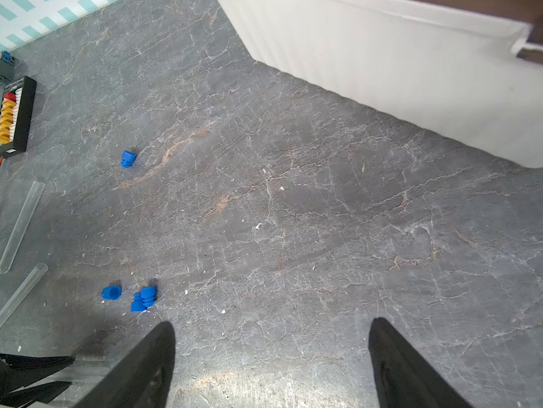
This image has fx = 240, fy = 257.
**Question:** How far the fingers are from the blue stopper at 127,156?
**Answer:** 34.3 centimetres, roughly.

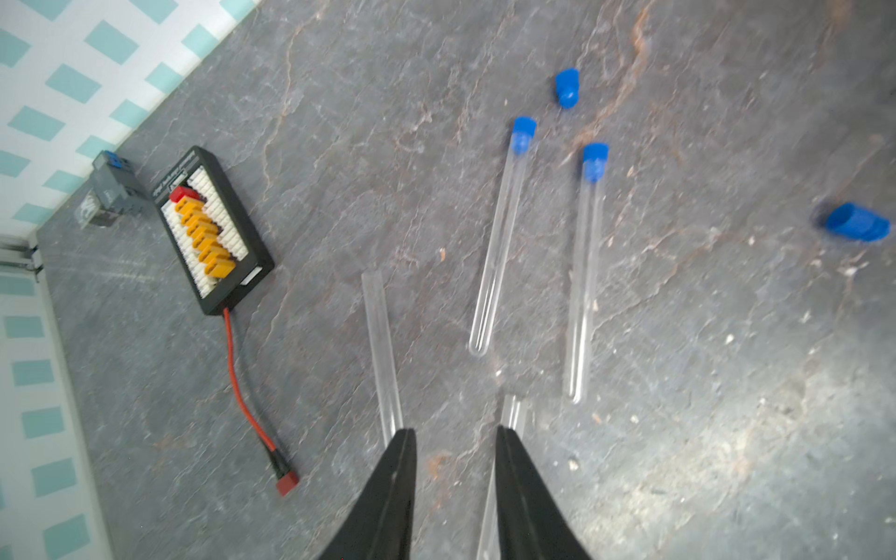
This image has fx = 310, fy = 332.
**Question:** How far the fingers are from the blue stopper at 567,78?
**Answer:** 23.1 centimetres, roughly.

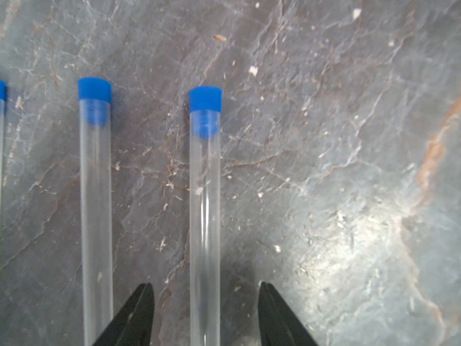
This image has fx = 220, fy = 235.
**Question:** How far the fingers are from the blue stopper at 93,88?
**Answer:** 11.0 centimetres, roughly.

